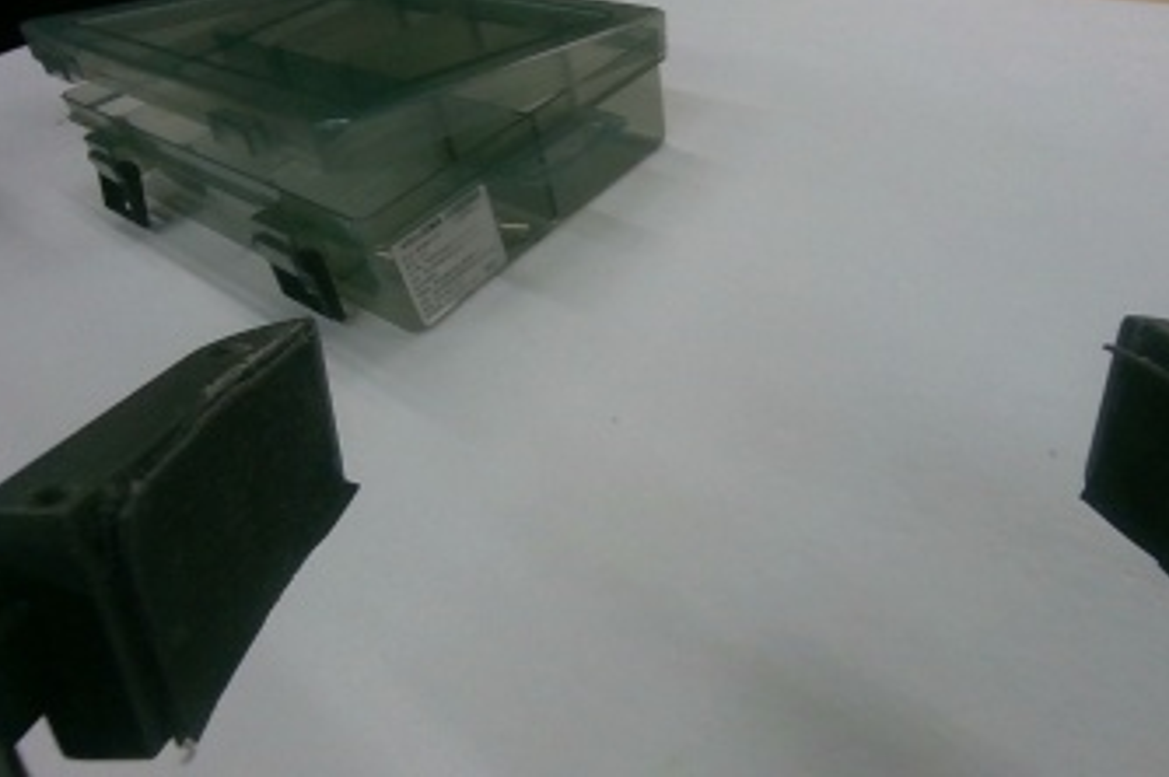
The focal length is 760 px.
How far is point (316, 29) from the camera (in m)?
0.318
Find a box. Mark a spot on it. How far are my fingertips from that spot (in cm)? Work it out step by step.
Where the fingertips would meet: at (716, 401), depth ≈ 11.2 cm
Box: at (351, 131), depth ≈ 19.0 cm
Forward = object depth - fingertip depth = 19.0 - 11.2 = 7.8 cm
Right of the fingertips ≈ -8.5 cm
Down from the fingertips ≈ -6.3 cm
Total distance = √(forward² + right² + down²) = √(7.8² + (-8.5)² + (-6.3)²) = 13.1 cm
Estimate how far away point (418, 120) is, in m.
0.201
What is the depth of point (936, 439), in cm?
17.0
